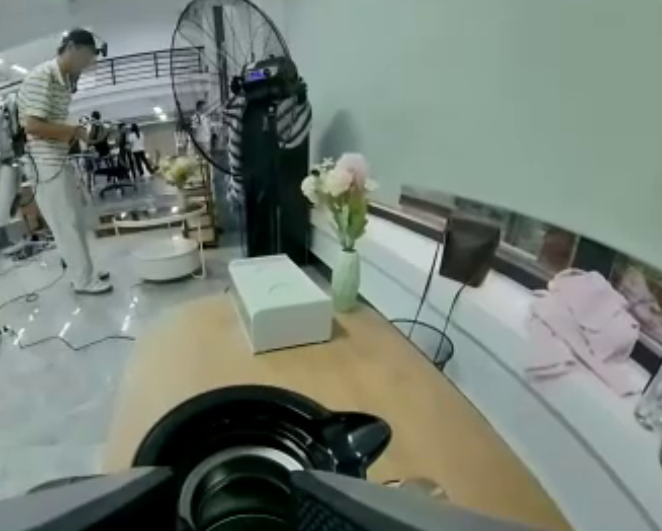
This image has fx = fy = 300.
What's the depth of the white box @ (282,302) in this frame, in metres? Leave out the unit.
0.50
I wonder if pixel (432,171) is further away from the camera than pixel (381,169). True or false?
false
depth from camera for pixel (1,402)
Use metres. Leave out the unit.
0.69
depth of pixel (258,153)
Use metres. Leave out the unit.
1.71
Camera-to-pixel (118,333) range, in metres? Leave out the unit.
1.29
